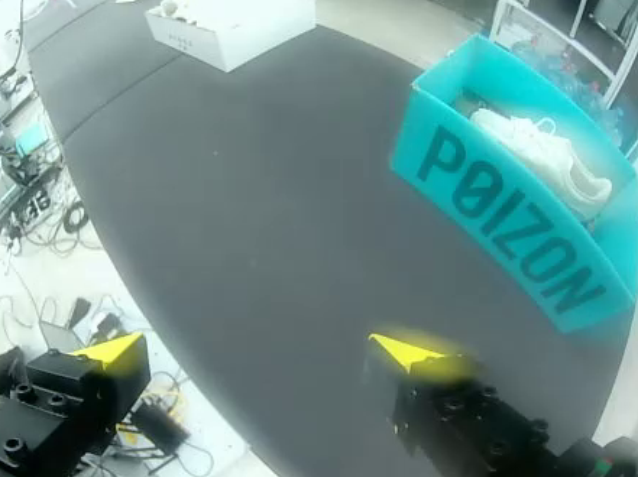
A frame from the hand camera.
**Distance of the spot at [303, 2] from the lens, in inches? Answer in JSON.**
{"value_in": 22.3}

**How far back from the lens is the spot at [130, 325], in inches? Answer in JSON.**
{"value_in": 36.9}

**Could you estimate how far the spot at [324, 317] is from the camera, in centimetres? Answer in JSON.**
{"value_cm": 36.3}

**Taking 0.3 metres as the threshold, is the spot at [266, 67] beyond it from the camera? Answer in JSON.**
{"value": true}

